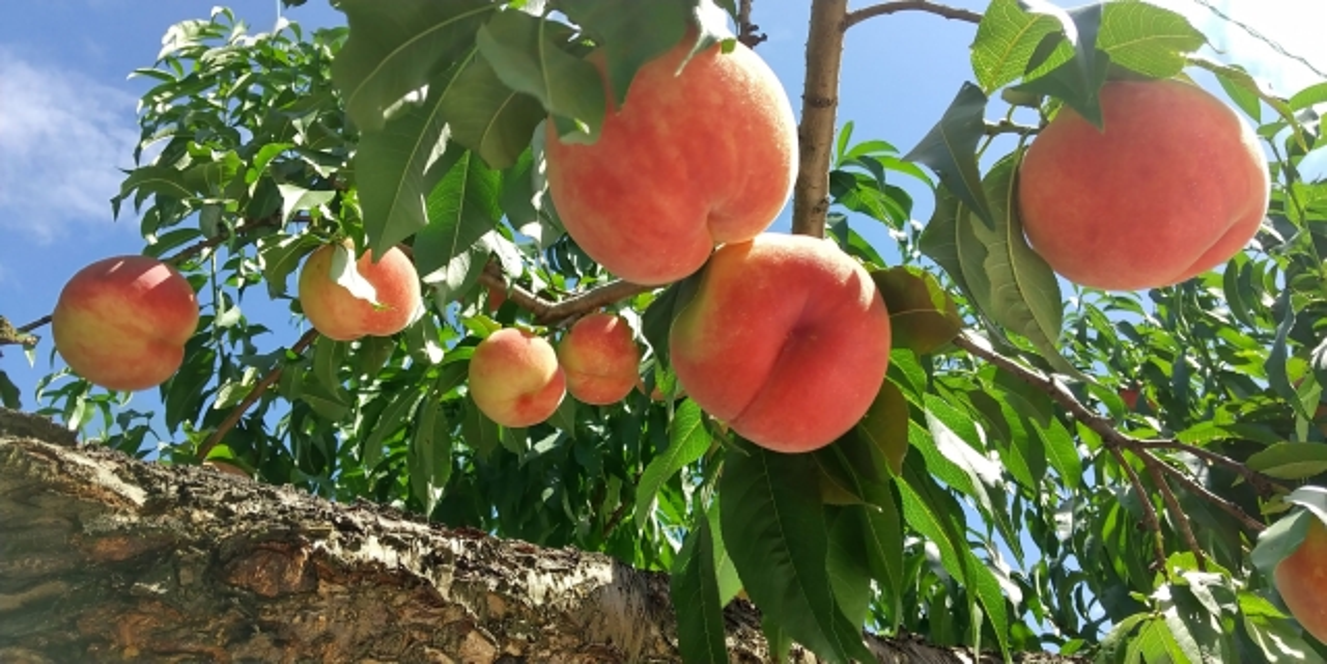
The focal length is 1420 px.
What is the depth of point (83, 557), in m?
0.509
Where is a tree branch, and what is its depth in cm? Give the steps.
Position in the image: (1108, 428)
Edges: (954, 341), (1278, 486)
Size in pixels = sqrt((1278 - 954)**2 + (486 - 341)**2) = 355 px
True size ~ 16.5 cm
Distance from the camera = focal length * true size / size in pixels = 1420 * 16.5 / 355 = 66.0 cm
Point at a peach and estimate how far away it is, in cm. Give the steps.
Position in the image: (679, 164)
Edges: (577, 243), (780, 84)
Size in pixels = sqrt((780 - 577)**2 + (243 - 84)**2) = 258 px
True size ~ 8.3 cm
Distance from the camera = focal length * true size / size in pixels = 1420 * 8.3 / 258 = 45.7 cm
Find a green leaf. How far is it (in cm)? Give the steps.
Position in the image: (1012, 270)
Edges: (983, 183), (1062, 372)
Size in pixels = sqrt((1062 - 983)**2 + (372 - 183)**2) = 205 px
True size ~ 7.2 cm
Distance from the camera = focal length * true size / size in pixels = 1420 * 7.2 / 205 = 49.9 cm
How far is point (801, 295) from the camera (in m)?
0.499
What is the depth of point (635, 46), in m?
0.413
